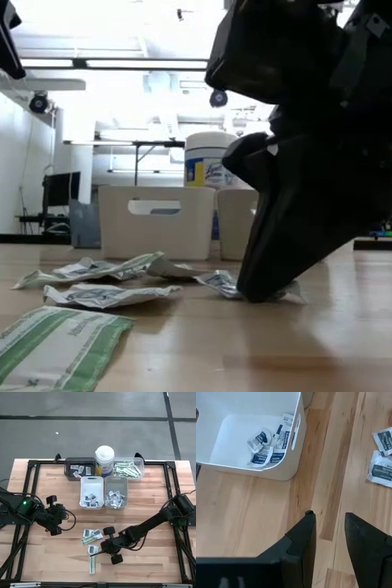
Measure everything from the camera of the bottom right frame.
how far up or down should you move the gripper, in its own frame, to line up on the white tray at (235, 443), in inches?
Up by 1.0 inches
Does the white tray at (235, 443) appear on the left or right relative to the tool tip?
Left
